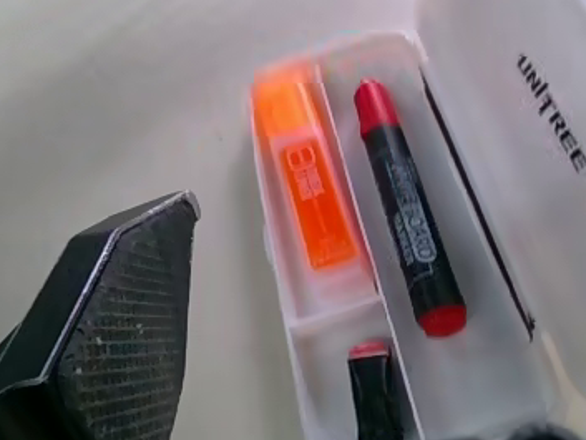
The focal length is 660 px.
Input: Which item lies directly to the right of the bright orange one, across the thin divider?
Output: A black marker with red ends
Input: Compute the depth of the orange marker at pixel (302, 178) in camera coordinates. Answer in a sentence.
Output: The orange marker at pixel (302, 178) has a depth from the camera of 27.6 cm.
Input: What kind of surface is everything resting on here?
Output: Everything rests on a plain, pale grey or whitish surface.
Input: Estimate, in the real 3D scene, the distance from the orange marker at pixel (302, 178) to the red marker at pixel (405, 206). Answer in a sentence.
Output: The orange marker at pixel (302, 178) and the red marker at pixel (405, 206) sit about 4.8 cm from each other.
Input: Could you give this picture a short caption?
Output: Robot gripper beside an open pencil case
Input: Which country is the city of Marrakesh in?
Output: Marrakesh is in Morocco.
